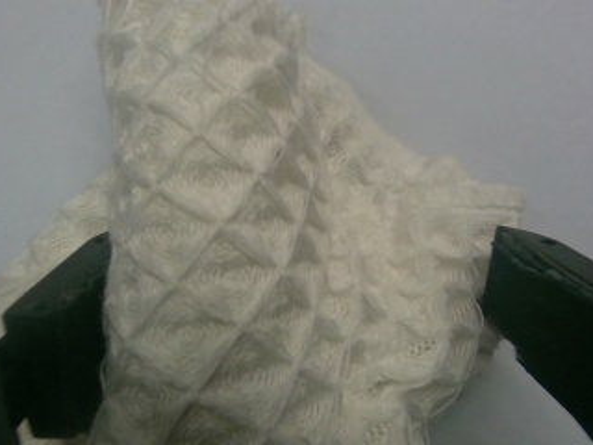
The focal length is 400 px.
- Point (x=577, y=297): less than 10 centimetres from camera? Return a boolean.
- true
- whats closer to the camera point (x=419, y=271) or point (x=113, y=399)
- point (x=113, y=399)
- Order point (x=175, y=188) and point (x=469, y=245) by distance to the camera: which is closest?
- point (x=175, y=188)
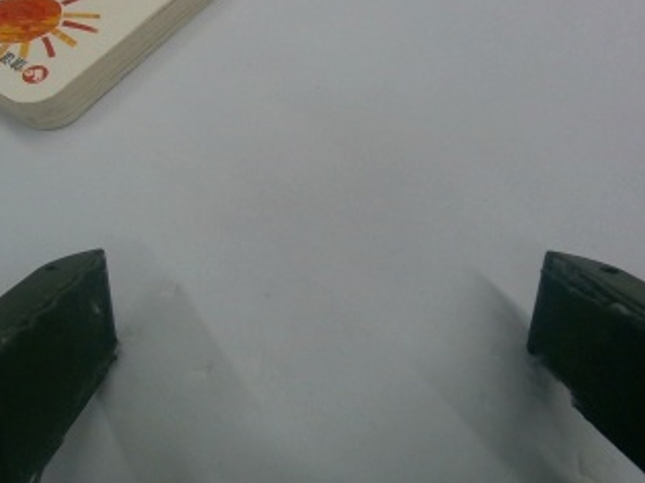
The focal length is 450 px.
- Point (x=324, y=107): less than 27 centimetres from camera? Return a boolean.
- true
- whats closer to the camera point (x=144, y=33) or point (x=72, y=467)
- point (x=72, y=467)
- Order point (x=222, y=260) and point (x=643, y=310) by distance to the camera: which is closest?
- point (x=643, y=310)
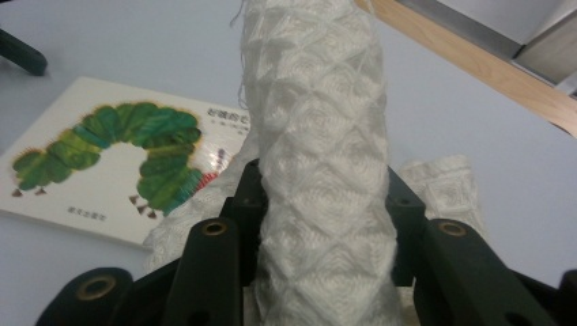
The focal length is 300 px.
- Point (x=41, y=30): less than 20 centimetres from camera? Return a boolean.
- false
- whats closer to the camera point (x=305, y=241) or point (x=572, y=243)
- point (x=305, y=241)
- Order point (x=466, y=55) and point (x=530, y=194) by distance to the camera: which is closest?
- point (x=530, y=194)
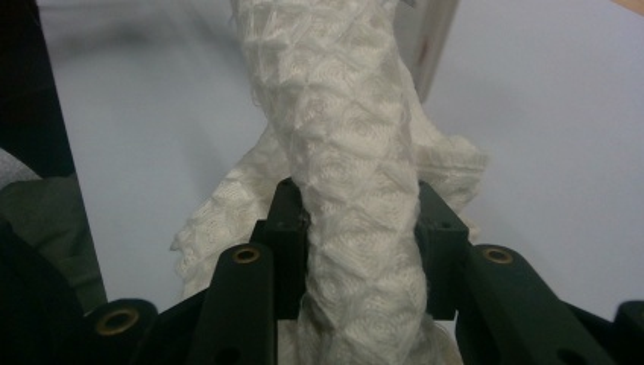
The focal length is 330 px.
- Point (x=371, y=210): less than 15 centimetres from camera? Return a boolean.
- true
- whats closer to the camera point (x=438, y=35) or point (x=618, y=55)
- point (x=438, y=35)
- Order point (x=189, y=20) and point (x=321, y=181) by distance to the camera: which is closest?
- point (x=321, y=181)
